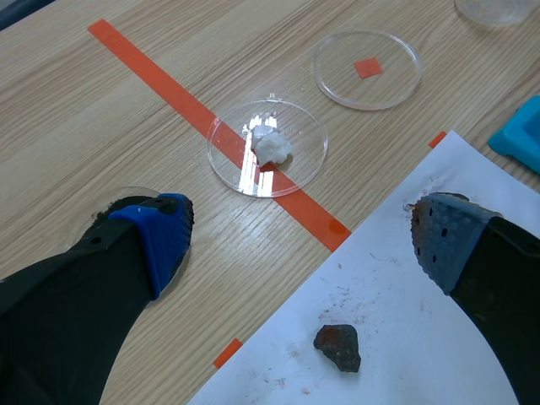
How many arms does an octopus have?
Eight
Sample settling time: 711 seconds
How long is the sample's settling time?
711 seconds
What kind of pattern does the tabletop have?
Light wood grain
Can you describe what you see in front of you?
I see a wooden table with clear round dishes, one of which holds a whitish lump, and a long strip of orange tape. A dark rock rests on a smudged sheet of white paper at the lower right. My two gripper fingers, with blue parts on them, reach in from the left and right.
What is the depth value of the dark rock at pixel (337,348)? Round it. Use a full sentence.
The dark rock at pixel (337,348) sits 0.18 m from the camera.
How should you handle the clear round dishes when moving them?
Gently, by the rim, keeping them level
